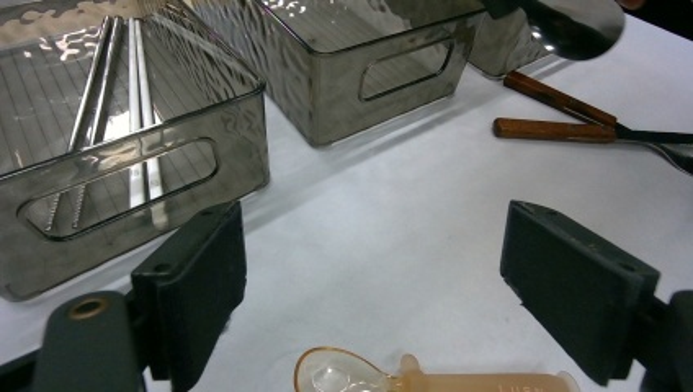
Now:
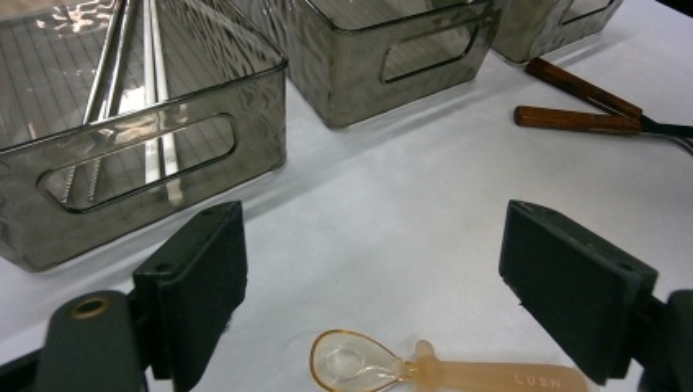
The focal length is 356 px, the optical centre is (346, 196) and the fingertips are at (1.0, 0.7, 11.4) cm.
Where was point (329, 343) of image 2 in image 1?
[313, 360]
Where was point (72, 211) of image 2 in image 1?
[54, 239]
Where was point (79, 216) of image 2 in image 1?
[62, 243]
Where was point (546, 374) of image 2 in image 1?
[530, 384]
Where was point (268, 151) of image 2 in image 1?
[252, 171]
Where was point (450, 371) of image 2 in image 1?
[435, 384]
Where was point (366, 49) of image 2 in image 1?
[344, 70]
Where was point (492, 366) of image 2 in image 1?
[478, 377]
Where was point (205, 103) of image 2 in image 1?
[187, 127]
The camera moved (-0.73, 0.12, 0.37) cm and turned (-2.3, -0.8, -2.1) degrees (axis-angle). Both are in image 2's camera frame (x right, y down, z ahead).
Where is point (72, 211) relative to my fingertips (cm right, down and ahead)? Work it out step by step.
Same point in image 1: (54, 239)
Lens distortion: small
Corrected for the turn = (54, 239) rotated by (2.3, 0.8, 2.1) degrees = (62, 214)
Parallax in x = 62 − 72 = -10 px
Pixels from centre = 62 − 346 = -284 px
Depth = (focal length × move right − pixels from centre × move ahead) / parallax = (356 × (-0.73) − (-284) × 0.37) / (-10) = (-259.88 − (-105.08)) / (-10) = -154.8 / (-10) = 15.5 cm
Right of the camera ≈ -12.1 cm
Down from the camera ≈ 0.7 cm
Offset = (right, down, depth) − fingertips = (-12.1, 0.7, 15.5) − (1.0, 0.7, 11.4) = (-13.1, 0.0, 4.1) cm
If I closed now, would that point be between the fingertips? no
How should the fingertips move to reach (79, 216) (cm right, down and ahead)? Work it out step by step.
Same point in image 1: (62, 243)
Lens distortion: small
Corrected for the turn = (62, 243) rotated by (2.3, 0.8, 2.1) degrees = (70, 218)
Parallax in x = 70 − 79 = -9 px, too small to triangulate
Depth ≈ 16.5 cm
Right of the camera = (x − centre x) × depth / focal length = (79 − 346) × 16.5 / 356 = -12.4 cm
Down from the camera = (y − centre y) × depth / focal length = (216 − 196) × 16.5 / 356 = 0.9 cm
Offset = (right, down, depth) − fingertips = (-12.4, 0.9, 16.5) − (1.0, 0.7, 11.4) = (-13.4, 0.2, 5.1) cm
If I closed now, would that point be between the fingertips? no
